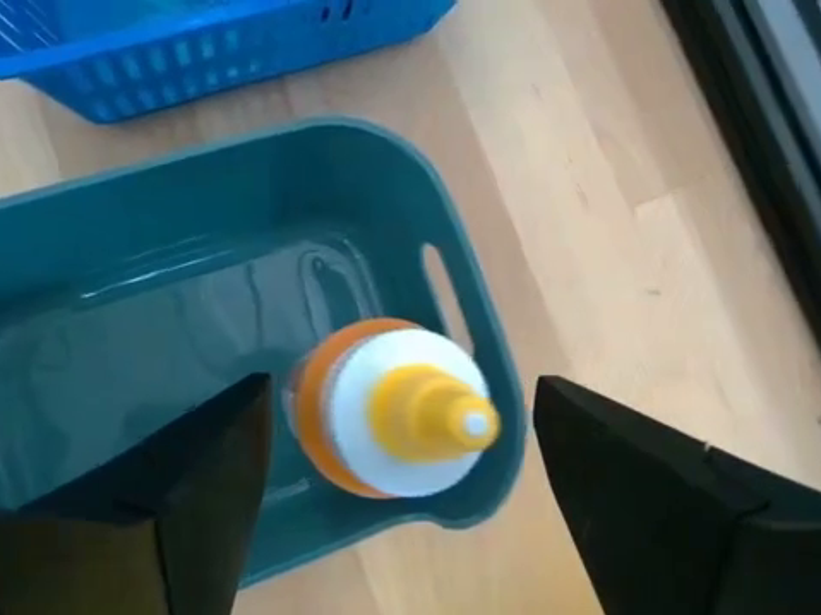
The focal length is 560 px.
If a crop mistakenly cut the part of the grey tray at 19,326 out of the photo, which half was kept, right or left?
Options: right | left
right

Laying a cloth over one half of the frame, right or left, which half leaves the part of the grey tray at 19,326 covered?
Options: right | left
left

